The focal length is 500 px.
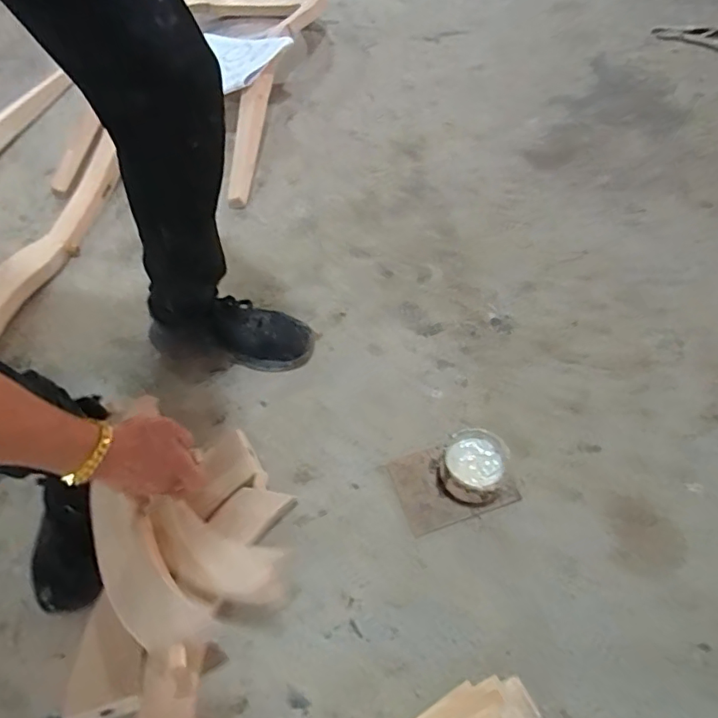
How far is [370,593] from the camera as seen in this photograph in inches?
23.01

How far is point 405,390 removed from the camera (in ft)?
2.438

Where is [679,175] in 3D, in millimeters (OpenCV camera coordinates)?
(644, -369, 1005)

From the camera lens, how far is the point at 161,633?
0.474 metres

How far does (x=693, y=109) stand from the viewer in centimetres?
114.9

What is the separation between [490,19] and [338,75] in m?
0.534

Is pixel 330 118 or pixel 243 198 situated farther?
pixel 330 118

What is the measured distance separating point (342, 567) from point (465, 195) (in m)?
0.754

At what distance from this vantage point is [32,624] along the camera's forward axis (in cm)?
59.1

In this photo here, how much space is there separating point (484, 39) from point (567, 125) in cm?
46.2

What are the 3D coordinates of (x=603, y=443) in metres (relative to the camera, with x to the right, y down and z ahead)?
(0.325, 0.112, 0.667)

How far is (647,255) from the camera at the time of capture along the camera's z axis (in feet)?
2.962

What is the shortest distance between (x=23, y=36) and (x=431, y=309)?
5.284ft

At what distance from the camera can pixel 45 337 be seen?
0.839m

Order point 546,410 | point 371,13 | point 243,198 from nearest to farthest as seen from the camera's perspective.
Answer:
1. point 546,410
2. point 243,198
3. point 371,13

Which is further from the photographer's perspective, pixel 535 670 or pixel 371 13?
pixel 371 13

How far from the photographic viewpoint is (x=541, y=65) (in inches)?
53.21

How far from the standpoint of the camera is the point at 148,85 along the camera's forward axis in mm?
438

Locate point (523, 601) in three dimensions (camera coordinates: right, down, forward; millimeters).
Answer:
(185, 273, 567)

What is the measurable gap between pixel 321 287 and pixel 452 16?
124.1 centimetres

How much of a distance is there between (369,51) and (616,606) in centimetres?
150.0

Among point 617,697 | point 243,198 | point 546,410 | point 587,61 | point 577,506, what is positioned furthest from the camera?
point 587,61

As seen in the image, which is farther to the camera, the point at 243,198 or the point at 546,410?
the point at 243,198
